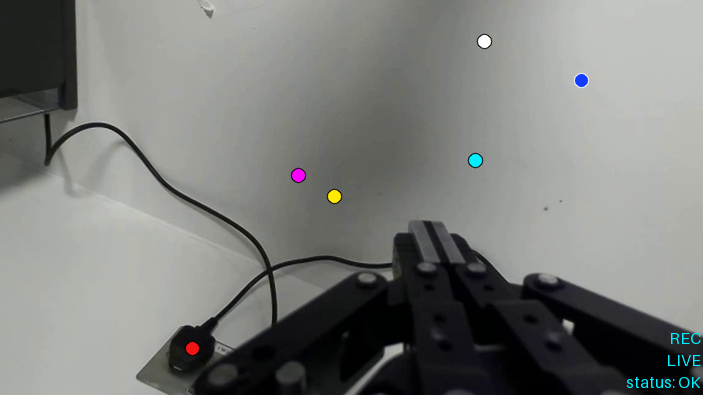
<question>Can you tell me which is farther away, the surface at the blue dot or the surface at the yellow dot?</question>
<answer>The surface at the yellow dot.</answer>
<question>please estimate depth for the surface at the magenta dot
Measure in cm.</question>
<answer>58 cm.</answer>
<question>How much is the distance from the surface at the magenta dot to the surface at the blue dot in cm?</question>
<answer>36 cm.</answer>
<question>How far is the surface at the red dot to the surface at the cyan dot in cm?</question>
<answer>40 cm.</answer>
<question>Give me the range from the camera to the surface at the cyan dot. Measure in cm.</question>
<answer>51 cm.</answer>
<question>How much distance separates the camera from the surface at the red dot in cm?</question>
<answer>47 cm.</answer>
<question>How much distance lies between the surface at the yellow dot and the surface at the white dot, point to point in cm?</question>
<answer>27 cm.</answer>
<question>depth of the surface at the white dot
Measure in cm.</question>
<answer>46 cm.</answer>
